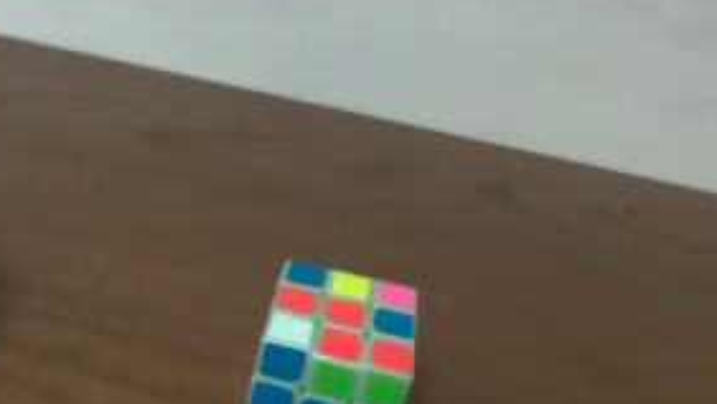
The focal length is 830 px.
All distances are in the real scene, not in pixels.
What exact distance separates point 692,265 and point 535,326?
0.155 metres

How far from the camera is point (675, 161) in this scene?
0.618 meters

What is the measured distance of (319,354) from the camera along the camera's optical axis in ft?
0.952

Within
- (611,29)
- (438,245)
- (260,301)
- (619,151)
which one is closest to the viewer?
(260,301)

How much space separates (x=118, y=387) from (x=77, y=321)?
0.045m

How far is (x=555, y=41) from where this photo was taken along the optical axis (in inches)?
22.83

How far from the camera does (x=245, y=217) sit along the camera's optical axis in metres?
0.464

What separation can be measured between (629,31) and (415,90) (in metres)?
0.154

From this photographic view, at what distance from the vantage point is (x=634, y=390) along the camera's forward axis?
40.2 cm

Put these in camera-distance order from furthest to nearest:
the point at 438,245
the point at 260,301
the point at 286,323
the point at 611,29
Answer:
1. the point at 611,29
2. the point at 438,245
3. the point at 260,301
4. the point at 286,323

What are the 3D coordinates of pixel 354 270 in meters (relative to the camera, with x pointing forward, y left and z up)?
(0.440, 0.002, -0.037)

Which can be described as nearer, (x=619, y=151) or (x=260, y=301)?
(x=260, y=301)

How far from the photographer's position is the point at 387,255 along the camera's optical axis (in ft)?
1.508

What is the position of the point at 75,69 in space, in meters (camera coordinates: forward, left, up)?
(0.582, 0.199, 0.092)

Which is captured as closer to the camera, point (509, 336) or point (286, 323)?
point (286, 323)

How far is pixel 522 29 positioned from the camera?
22.73 inches

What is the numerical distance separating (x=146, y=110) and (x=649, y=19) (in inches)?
13.67

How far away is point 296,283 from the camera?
1.058ft

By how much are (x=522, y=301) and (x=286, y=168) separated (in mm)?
172

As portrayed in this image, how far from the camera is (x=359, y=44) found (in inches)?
23.29

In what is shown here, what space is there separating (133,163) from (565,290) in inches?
10.29

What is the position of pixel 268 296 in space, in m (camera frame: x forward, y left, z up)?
(0.407, 0.044, -0.047)

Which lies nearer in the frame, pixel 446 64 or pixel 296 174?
pixel 296 174
